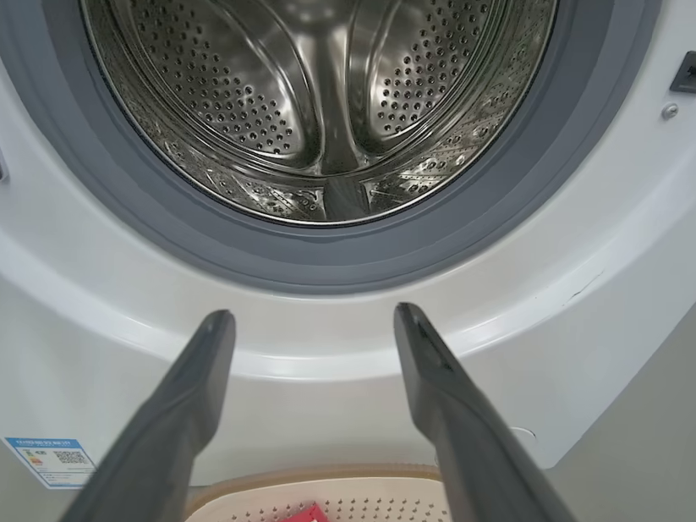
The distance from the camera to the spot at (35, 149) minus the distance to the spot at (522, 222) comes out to -68 mm.
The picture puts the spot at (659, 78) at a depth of 213 mm.
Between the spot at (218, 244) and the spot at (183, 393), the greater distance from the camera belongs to the spot at (218, 244).
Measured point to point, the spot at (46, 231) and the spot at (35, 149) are 52 mm apart.
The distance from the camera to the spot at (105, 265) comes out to 247 mm.
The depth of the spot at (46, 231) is 228 mm.
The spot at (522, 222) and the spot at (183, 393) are 243 mm apart.
